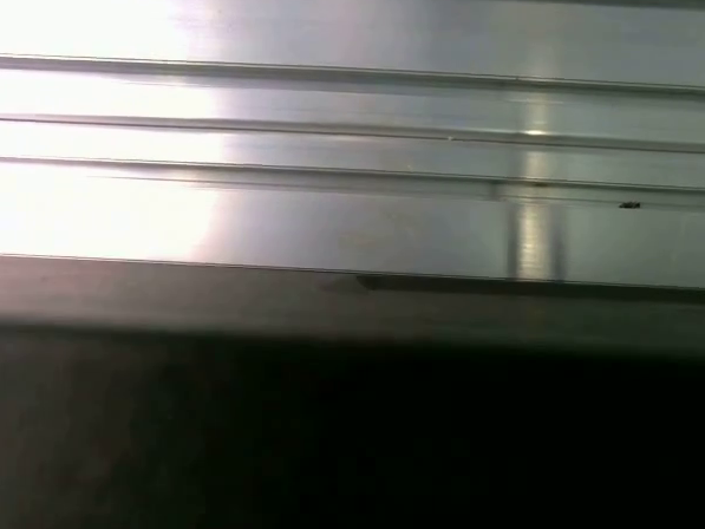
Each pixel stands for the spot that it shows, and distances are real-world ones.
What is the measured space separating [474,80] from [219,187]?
111mm

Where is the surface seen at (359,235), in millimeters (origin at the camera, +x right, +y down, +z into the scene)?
(3, -12, 195)

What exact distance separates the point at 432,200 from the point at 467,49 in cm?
6.0

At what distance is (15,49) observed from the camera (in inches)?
7.38

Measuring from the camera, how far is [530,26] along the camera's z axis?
0.601ft

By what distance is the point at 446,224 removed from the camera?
195 millimetres

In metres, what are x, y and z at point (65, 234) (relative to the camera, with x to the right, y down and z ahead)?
(-0.122, -0.013, 0.198)

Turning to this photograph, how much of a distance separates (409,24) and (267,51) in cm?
5.7

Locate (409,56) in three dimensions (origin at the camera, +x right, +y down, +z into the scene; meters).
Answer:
(0.022, -0.082, 0.184)

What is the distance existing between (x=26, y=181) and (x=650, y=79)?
256 mm

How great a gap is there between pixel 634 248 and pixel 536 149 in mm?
59

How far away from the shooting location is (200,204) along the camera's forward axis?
7.69 inches

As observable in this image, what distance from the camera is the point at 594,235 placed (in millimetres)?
193

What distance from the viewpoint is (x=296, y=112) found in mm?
189

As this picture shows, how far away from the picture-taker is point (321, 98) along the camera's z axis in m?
0.188

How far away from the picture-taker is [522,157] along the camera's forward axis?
0.190 m

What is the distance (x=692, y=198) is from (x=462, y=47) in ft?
0.371

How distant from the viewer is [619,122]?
0.614 feet
